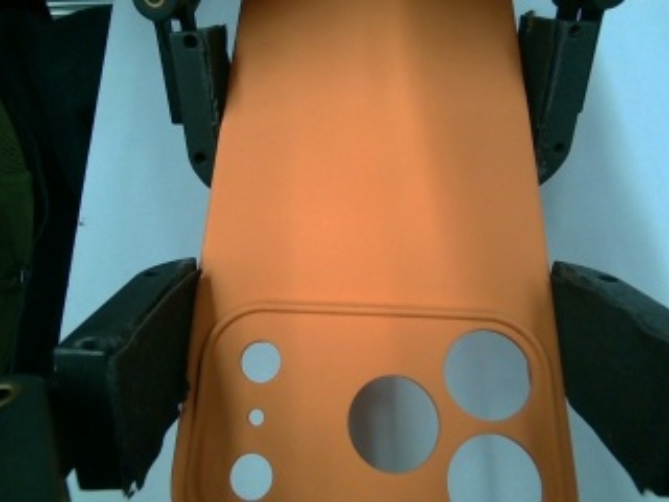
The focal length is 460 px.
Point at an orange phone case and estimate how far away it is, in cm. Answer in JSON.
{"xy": [377, 256], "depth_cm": 8.6}
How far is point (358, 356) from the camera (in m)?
0.078
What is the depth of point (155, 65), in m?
0.210
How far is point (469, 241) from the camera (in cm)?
8.7
